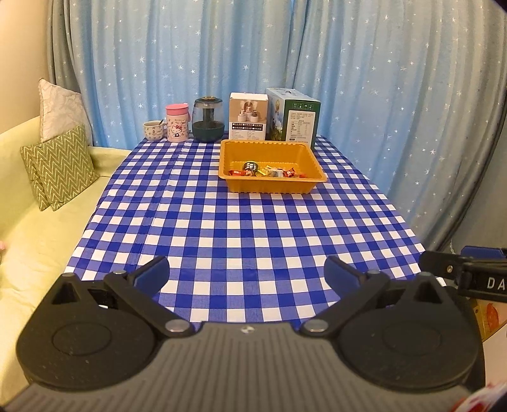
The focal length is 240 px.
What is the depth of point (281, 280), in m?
0.40
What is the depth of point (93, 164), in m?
1.25
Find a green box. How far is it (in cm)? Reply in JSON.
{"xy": [293, 112], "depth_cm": 71.8}
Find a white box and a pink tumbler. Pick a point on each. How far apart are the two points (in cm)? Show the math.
White box: pixel (247, 107), depth ≈ 78.2 cm
Pink tumbler: pixel (176, 112), depth ≈ 82.0 cm
Offset in the image plane ≈ 26.4 cm
Depth offset = 82.0 − 78.2 = 3.8 cm
Total distance = √(offset in the image plane² + depth offset²) = √(26.4² + 3.8²) = 26.7 cm
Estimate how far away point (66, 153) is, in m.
1.00
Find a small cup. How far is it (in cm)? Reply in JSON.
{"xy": [154, 129], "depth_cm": 84.8}
